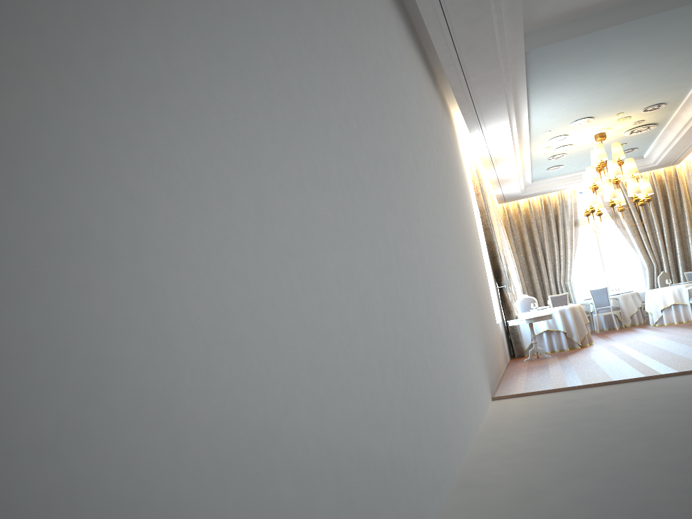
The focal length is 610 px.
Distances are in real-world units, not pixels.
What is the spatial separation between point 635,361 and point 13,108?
344 inches

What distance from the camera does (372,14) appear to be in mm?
4674

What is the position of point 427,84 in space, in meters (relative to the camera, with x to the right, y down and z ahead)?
(1.00, -2.16, 7.55)

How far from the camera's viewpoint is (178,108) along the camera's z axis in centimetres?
152

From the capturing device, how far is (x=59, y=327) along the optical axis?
39.5 inches

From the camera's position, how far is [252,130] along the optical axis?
1.95m

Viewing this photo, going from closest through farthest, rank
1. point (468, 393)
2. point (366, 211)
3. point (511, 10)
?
point (366, 211)
point (468, 393)
point (511, 10)

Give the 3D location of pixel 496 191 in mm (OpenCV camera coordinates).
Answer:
(3954, -1804, 16160)

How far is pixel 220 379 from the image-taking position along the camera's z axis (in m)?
1.46

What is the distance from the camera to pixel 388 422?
277 cm

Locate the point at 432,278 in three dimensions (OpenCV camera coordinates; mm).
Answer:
(680, 152, 4825)

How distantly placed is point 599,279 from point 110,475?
24.9 m

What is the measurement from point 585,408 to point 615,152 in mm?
8657

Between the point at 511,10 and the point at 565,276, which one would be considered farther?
the point at 565,276

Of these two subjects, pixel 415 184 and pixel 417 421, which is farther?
pixel 415 184

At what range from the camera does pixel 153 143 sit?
1385 mm

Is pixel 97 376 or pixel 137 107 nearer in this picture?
pixel 97 376

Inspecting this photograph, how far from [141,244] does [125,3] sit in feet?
1.88

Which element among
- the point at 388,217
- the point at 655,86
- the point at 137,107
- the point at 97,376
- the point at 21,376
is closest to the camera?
the point at 21,376

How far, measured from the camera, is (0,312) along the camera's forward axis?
2.96 feet

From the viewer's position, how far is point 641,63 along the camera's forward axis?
30.9 feet

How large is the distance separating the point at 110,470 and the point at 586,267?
24881mm

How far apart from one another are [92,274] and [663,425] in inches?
181
